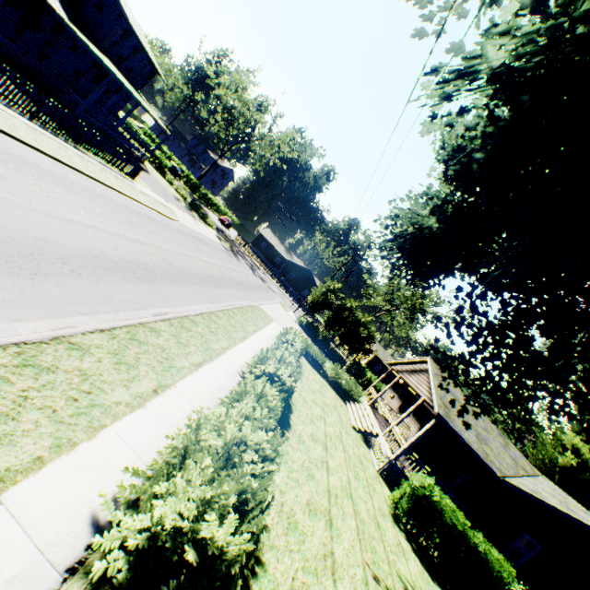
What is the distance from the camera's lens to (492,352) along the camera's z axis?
6992mm

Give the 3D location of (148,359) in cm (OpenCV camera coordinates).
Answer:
(-353, 155, 712)

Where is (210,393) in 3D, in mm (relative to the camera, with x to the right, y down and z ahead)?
(-2343, 2728, 8195)

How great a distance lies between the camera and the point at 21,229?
716 cm

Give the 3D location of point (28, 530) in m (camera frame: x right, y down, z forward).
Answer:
(-2.89, 2.55, 3.20)

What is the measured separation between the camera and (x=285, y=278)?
212 feet

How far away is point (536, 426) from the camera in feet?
163

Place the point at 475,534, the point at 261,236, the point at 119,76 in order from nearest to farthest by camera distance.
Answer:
the point at 475,534 → the point at 119,76 → the point at 261,236

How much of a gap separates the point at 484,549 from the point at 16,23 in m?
36.6

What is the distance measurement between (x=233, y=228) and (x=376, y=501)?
74.4 m

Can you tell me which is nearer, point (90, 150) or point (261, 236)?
point (90, 150)

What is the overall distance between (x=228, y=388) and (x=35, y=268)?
18.8 ft

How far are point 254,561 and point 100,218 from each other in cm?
1217

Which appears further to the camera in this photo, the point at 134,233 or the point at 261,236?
the point at 261,236

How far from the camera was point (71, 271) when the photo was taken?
748 centimetres

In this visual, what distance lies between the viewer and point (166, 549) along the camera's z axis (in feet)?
11.6

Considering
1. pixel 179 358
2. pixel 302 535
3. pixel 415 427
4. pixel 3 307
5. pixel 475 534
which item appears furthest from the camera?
pixel 415 427

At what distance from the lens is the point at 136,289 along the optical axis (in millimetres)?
9531

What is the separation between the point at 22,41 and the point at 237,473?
2870cm

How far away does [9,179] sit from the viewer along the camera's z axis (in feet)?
27.6

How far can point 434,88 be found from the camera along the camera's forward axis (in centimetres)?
447

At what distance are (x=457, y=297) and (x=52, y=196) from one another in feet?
45.7

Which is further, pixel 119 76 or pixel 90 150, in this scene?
pixel 119 76
